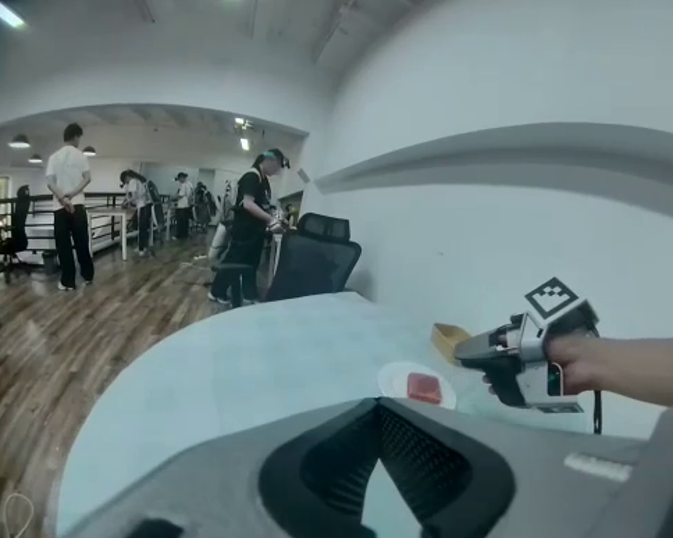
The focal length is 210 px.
Q1. What's the depth to the spot at (519, 184)?
A1. 60.4 cm.

Q2. Camera distance of the meat @ (424, 391)?
A2. 31.7 cm.

Q3. Which of the spot at (483, 198) and the plate @ (394, 380) is at the greater distance from the camera?
A3. The spot at (483, 198).

Q4. Judging from the image, how far is the plate @ (394, 380) from the meat @ (424, 391)?
A4. 6.3 cm.

